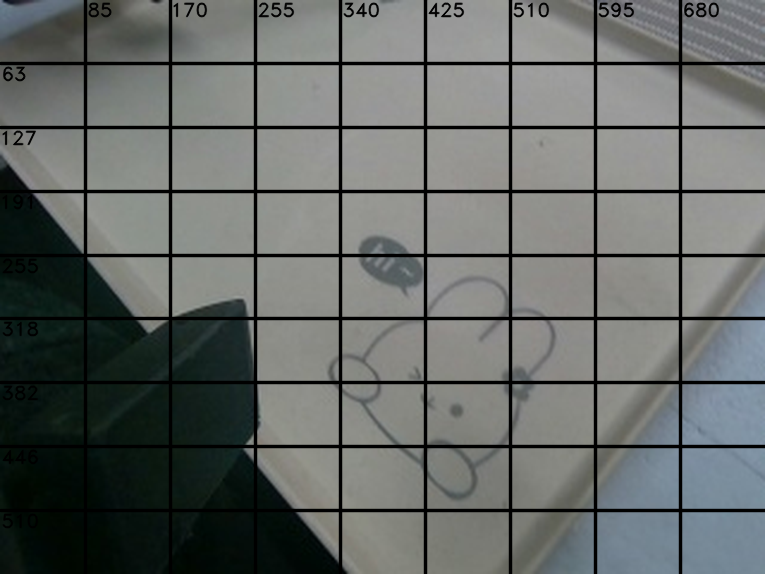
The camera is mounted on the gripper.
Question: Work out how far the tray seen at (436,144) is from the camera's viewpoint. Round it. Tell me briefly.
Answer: 10 inches.

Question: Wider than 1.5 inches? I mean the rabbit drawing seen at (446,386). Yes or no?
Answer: Yes.

